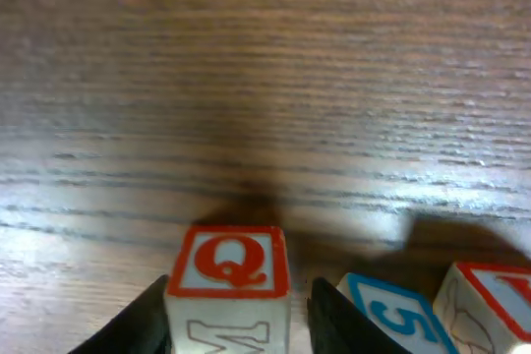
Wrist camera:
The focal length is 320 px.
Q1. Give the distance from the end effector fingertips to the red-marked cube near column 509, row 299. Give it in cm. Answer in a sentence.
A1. The Euclidean distance from the gripper fingertips to the red-marked cube near column 509, row 299 is 7.4 cm.

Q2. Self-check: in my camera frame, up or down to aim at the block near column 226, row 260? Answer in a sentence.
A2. In the wrist camera frame, the gripper points at the block near column 226, row 260 by going up.

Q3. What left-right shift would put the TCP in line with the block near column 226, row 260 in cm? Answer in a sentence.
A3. Compared with the fingertips, the block near column 226, row 260 sits off to the side by 0.3 cm to the left.

